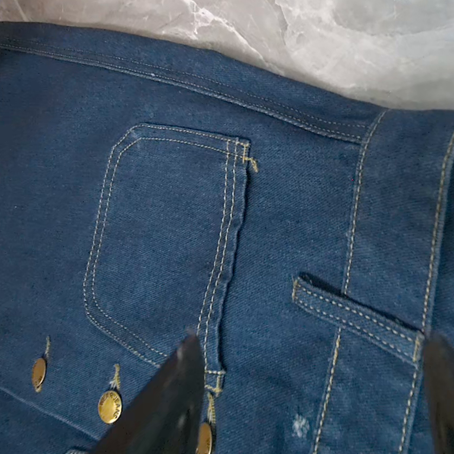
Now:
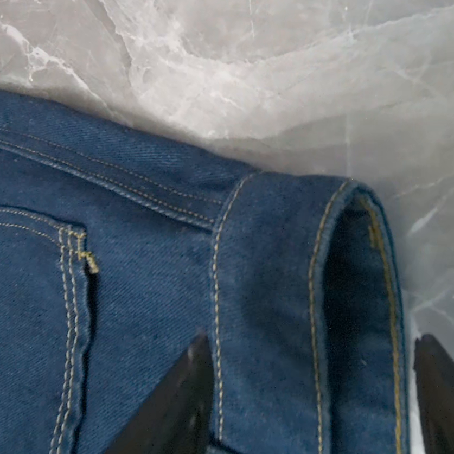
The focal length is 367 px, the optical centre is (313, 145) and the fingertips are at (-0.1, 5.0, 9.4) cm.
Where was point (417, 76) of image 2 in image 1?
out of view
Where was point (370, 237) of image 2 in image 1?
out of view
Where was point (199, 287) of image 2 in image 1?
[344, 183]
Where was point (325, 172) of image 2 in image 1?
[452, 108]
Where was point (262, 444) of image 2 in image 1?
[379, 296]
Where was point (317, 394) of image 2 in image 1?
[431, 255]
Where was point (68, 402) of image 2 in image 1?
[220, 266]
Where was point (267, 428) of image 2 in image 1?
[386, 282]
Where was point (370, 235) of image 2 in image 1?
out of view
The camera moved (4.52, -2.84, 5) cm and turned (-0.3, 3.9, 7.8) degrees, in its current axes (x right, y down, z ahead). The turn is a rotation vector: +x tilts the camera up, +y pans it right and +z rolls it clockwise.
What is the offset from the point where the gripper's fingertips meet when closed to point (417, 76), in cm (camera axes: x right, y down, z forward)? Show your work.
Match in image 1: out of view, so can't triangulate
Depth by eye ≈ 12.1 cm
Right of the camera ≈ 3.4 cm
Down from the camera ≈ -2.1 cm
Offset = (right, down, depth) - fingertips = (3.4, -2.1, 12.1) - (-0.1, 5.0, 9.4) = (3.5, -7.1, 2.7) cm
Is that point where the fingertips would close? no
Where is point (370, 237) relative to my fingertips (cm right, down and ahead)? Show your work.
Match in image 1: out of view, so can't triangulate
Depth by eye ≈ 11.6 cm
Right of the camera ≈ 1.8 cm
Down from the camera ≈ 2.7 cm
Offset = (right, down, depth) - fingertips = (1.8, 2.7, 11.6) - (-0.1, 5.0, 9.4) = (1.9, -2.3, 2.2) cm
Is that point where the fingertips would close? no
